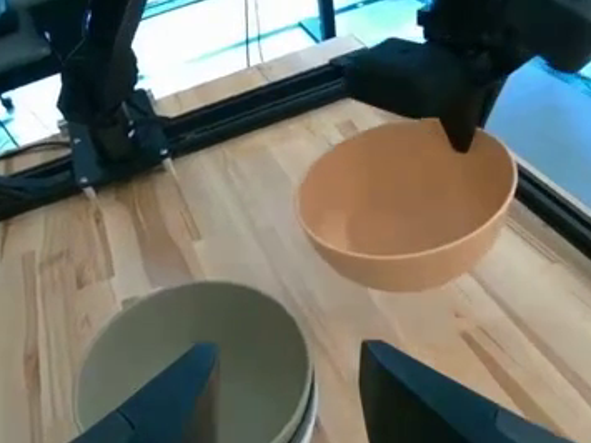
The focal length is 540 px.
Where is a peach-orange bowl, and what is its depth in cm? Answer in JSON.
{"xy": [403, 202], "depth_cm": 42.1}
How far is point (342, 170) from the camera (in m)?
0.430
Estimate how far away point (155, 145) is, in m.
0.704
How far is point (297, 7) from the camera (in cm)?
299.4
